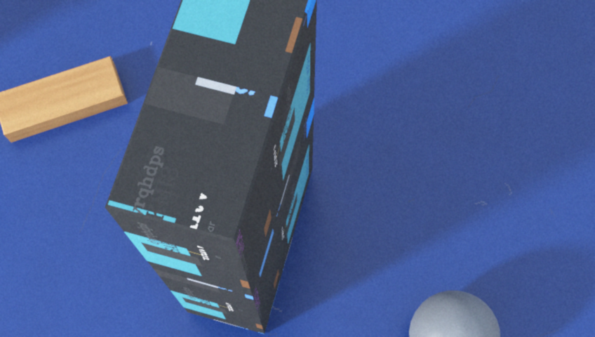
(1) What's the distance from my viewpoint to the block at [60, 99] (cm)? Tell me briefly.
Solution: Roughly 42.5 cm from the viewpoint.
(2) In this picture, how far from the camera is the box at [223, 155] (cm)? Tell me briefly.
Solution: Its depth is about 23.9 cm.
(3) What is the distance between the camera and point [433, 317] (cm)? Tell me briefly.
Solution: It's roughly 36.5 cm from the lens.
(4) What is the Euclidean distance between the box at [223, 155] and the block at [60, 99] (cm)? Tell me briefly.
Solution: About 21.2 cm, straight-line.
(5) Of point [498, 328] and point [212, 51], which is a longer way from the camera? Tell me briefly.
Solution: My answer is point [498, 328].
